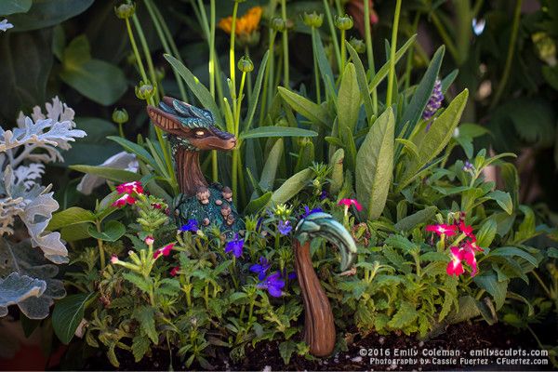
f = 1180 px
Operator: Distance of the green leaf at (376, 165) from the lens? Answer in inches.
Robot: 32.3 inches
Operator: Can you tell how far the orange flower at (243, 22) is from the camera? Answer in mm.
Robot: 986 millimetres
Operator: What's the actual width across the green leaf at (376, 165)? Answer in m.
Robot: 0.026 metres
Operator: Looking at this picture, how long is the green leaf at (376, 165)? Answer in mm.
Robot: 78 millimetres
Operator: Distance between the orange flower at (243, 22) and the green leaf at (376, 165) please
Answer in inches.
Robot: 9.0 inches
